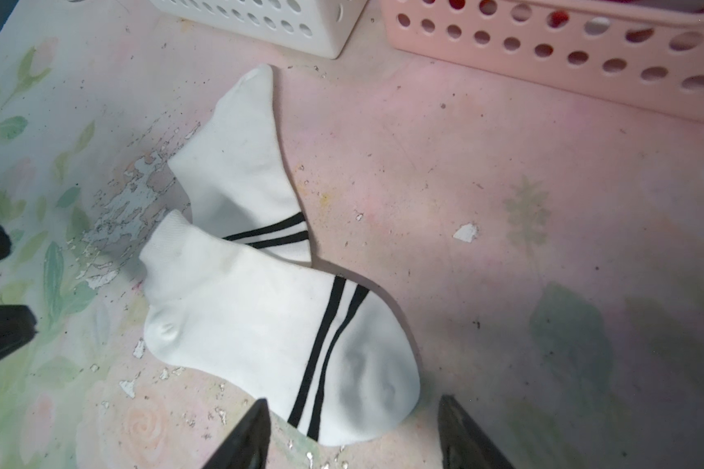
The pink basket at (642, 56) — depth? (Unit: cm) Reply in plain English. The distance from the camera to the pink basket at (642, 56) is 11.5cm.
Homework: in the wrist camera image, how far above or below the gripper axis is the pink basket at (642, 56)? (Unit: cm) Reply in plain English. To line the gripper up with the pink basket at (642, 56) in its own frame, it must move 10.4cm up.
Estimate the distance from the fingertips to the sock at (254, 319). (Unit: cm) Reply in plain English. From the fingertips, the distance to the sock at (254, 319) comes to 9.5cm.
